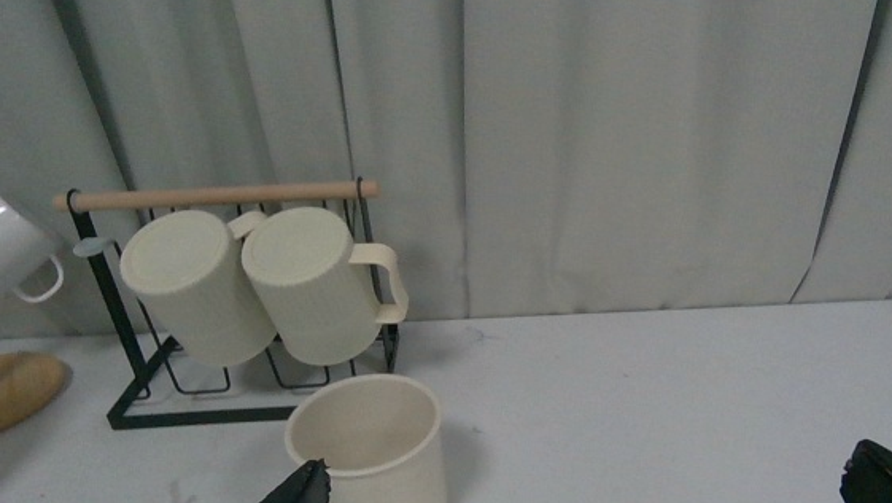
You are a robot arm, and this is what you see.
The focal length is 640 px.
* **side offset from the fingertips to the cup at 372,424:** left by 10.4 cm
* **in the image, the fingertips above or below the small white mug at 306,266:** below
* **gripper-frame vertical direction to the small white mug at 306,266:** down
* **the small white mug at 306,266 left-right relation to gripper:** left
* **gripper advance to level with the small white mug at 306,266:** 30.3 cm
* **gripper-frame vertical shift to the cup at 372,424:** down by 21.2 cm
